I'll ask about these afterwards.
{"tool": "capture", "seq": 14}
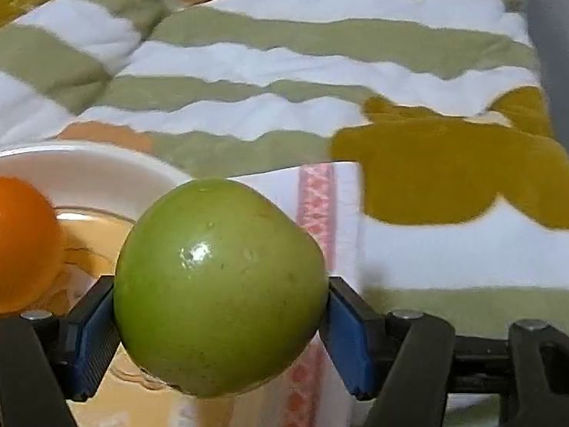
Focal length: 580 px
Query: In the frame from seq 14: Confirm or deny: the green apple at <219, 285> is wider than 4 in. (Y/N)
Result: N
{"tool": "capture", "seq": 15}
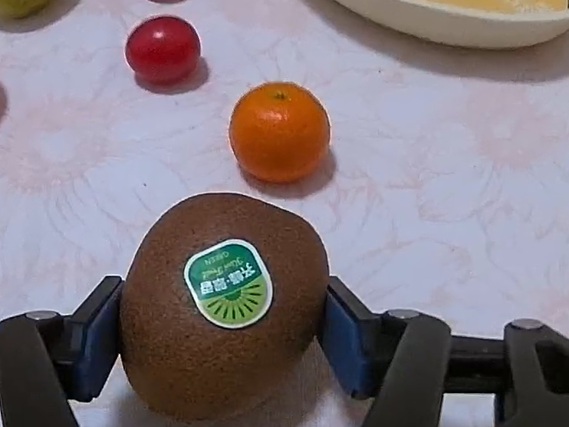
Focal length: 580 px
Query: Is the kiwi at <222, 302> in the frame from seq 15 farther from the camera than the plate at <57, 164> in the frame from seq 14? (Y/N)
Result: N
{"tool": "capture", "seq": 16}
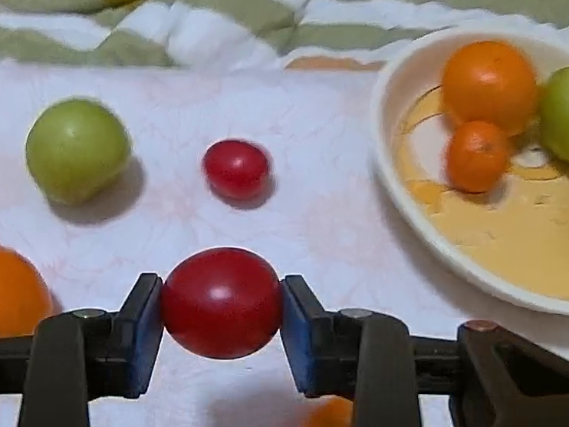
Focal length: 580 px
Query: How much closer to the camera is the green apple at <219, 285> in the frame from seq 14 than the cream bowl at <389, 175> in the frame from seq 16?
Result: 6 in
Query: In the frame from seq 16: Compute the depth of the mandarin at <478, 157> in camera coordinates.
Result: Approx. 11 in
